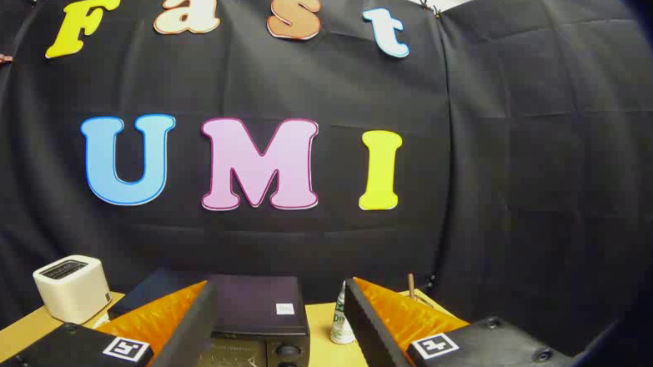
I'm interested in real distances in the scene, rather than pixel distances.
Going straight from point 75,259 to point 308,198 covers 30.8 in.
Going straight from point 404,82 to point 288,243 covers 34.1 in.
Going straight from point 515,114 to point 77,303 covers 62.7 in.
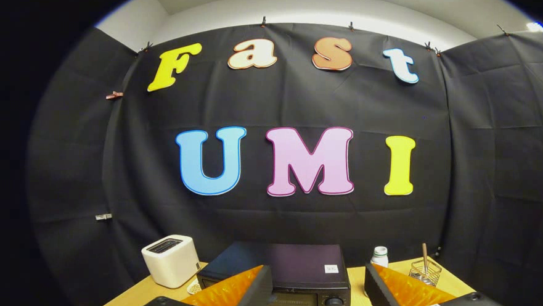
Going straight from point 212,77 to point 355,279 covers 47.3 in.
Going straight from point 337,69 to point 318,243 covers 38.6 in.
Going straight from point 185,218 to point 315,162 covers 25.8 in.
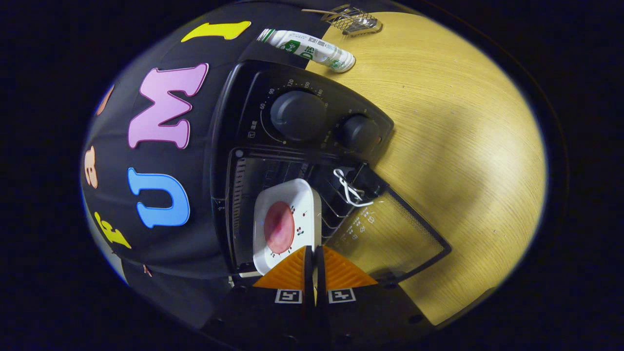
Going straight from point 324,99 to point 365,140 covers 2.3 in.
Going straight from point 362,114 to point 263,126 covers 3.6 in.
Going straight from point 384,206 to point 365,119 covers 5.2 in.
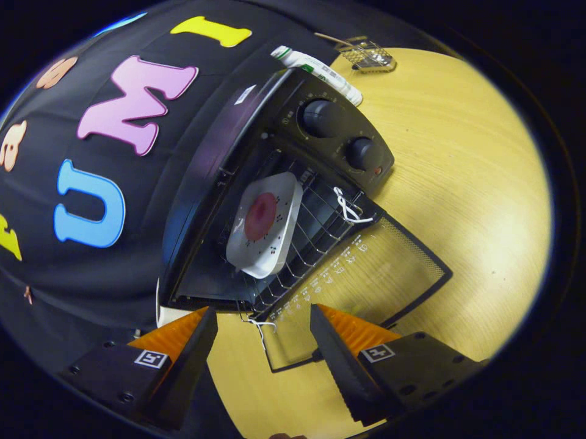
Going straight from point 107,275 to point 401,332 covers 36.8 in.
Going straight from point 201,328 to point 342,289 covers 7.3 in.
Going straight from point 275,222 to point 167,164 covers 19.3 in.
